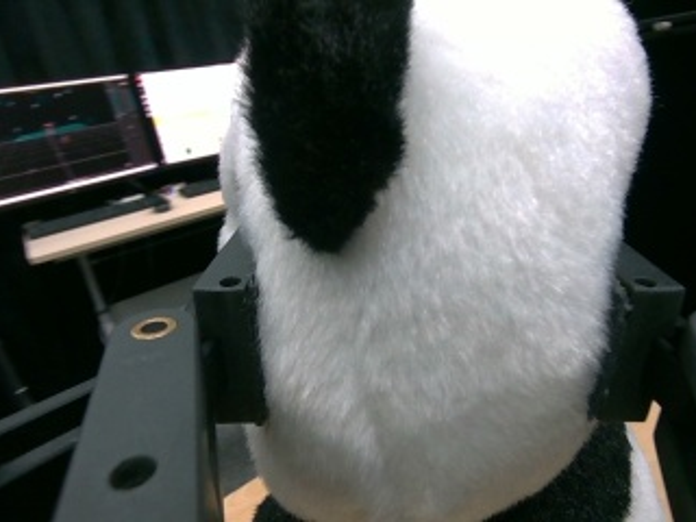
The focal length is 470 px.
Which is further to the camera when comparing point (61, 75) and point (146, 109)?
point (146, 109)

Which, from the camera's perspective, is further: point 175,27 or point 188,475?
point 175,27

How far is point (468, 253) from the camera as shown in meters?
0.067

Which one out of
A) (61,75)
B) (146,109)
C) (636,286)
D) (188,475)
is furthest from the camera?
(146,109)

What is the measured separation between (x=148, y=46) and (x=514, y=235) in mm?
2033

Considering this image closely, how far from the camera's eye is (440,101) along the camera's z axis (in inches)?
2.57

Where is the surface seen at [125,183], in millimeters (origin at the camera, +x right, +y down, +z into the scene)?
(-814, -284, 1790)

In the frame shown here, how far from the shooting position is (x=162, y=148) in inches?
72.64

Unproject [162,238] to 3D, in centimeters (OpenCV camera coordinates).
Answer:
(-72.2, -8.9, 189.8)

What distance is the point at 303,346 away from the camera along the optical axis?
0.075m

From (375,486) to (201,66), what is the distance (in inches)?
81.99

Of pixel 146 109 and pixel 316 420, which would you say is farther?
pixel 146 109

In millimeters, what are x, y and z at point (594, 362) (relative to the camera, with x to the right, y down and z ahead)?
(40, 17, 74)

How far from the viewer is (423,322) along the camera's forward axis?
0.227 feet

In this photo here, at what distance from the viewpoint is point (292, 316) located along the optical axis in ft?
0.249

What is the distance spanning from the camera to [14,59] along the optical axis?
1.561m

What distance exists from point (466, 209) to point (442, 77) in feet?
0.062

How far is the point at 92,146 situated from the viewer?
5.571ft

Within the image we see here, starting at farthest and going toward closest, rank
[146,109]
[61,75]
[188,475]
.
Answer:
[146,109], [61,75], [188,475]

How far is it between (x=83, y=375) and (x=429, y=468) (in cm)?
205.7

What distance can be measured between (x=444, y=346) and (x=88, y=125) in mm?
1908

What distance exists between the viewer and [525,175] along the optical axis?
67mm
